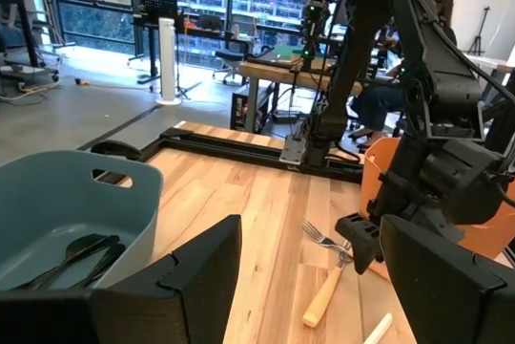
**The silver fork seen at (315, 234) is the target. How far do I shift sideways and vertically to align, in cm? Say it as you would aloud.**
Right by four centimetres / down by twenty-two centimetres

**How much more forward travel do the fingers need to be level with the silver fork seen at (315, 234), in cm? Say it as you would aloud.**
Thirty-six centimetres

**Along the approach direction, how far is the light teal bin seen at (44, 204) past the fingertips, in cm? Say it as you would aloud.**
Twenty-seven centimetres

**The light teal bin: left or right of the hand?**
Left

